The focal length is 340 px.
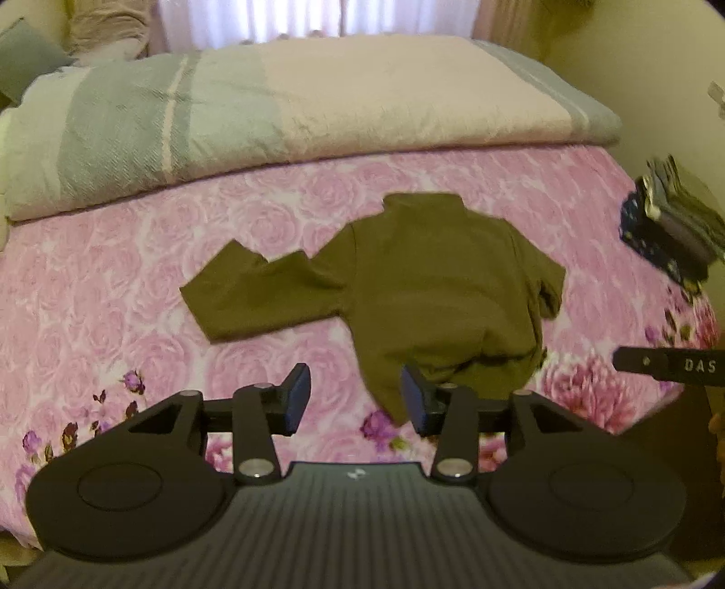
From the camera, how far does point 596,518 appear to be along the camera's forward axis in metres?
0.038

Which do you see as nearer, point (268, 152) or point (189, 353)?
point (189, 353)

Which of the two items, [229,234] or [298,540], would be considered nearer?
[298,540]

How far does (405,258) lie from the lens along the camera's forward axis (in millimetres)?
593

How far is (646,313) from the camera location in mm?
565

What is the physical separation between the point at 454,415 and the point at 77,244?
0.845 metres

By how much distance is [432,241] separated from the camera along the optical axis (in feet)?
2.033

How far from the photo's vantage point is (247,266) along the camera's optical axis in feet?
1.869

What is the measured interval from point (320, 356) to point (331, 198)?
343 mm

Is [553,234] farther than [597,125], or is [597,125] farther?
[597,125]

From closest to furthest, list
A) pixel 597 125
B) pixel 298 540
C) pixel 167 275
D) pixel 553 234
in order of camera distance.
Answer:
pixel 298 540 → pixel 167 275 → pixel 553 234 → pixel 597 125

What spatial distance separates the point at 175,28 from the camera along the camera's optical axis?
1.140 m

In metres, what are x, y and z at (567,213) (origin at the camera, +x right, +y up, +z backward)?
(0.530, 0.190, -0.717)

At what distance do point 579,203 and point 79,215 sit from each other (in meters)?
1.301

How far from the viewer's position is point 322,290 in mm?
550

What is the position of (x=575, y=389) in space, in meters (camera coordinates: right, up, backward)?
(0.379, -0.172, -0.476)

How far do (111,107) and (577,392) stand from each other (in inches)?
47.85

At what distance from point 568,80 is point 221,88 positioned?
2.118 m

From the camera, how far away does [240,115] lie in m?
0.681

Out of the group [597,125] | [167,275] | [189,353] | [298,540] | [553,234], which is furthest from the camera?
[597,125]

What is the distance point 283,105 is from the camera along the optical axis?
71.1cm

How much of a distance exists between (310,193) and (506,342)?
479mm

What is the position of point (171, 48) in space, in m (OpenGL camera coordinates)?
(-0.952, 1.250, -1.227)
